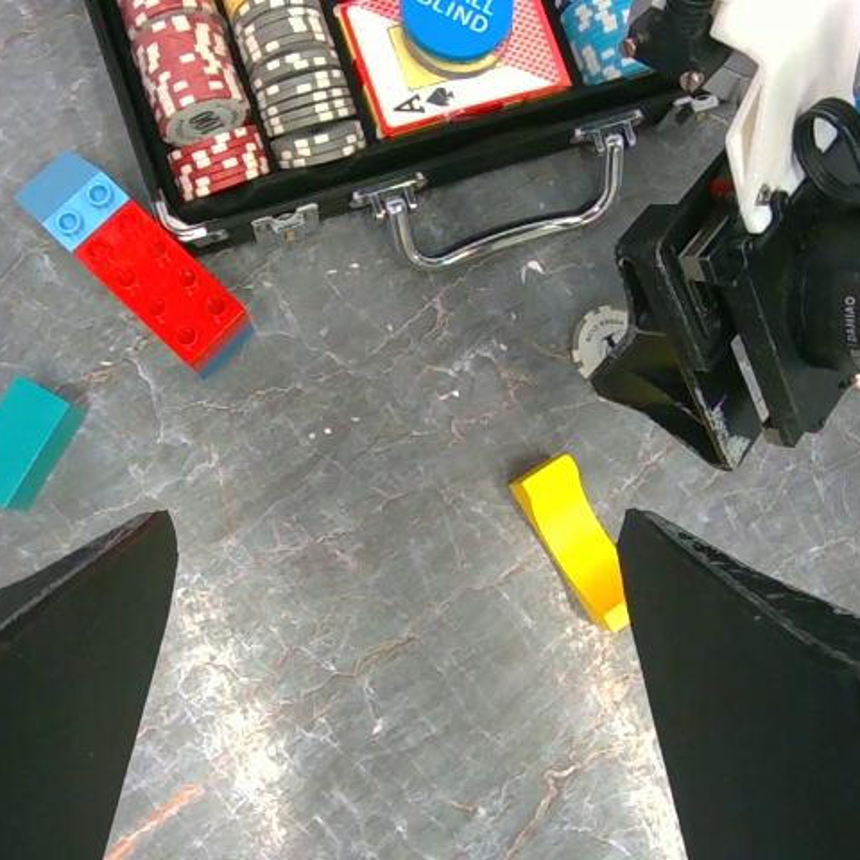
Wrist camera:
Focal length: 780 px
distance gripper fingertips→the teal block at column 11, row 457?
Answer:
22.7 cm
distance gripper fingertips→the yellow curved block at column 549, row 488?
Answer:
19.7 cm
